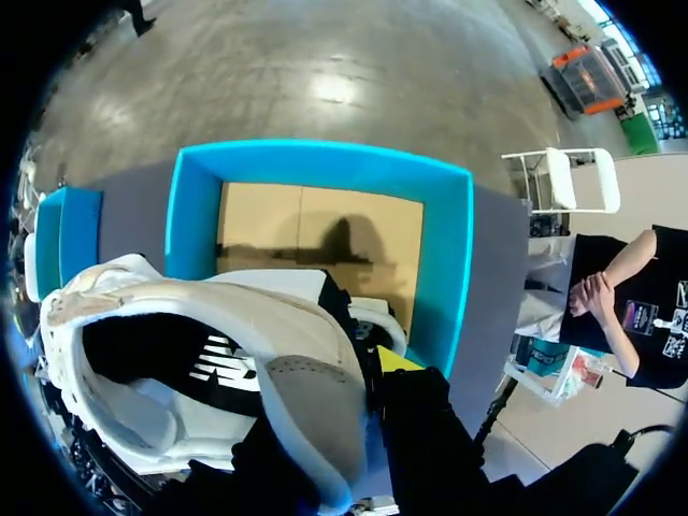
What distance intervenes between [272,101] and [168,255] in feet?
4.182

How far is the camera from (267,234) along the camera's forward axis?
1.128 ft

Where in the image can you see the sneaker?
[214,355]

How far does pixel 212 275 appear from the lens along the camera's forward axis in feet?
1.047

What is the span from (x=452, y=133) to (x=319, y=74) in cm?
93.7

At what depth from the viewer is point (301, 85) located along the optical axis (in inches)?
40.25

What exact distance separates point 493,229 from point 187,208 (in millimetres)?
561

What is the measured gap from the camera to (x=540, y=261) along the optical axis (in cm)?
62.8

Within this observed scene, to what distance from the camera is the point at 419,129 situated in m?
1.178

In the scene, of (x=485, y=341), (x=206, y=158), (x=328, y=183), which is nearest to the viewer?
(x=206, y=158)

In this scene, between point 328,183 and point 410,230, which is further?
point 410,230

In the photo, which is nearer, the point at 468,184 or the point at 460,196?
the point at 468,184

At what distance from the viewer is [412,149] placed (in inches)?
46.41

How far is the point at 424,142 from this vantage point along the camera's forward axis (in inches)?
46.80

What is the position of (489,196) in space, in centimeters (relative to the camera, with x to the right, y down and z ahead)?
(28.9, -15.1, 42.6)

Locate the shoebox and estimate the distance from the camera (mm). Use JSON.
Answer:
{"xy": [453, 248], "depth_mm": 293}

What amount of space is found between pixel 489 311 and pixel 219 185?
1.960 feet

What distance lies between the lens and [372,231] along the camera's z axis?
374 mm

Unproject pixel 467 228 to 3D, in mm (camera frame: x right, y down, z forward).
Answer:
(136, -45, 261)
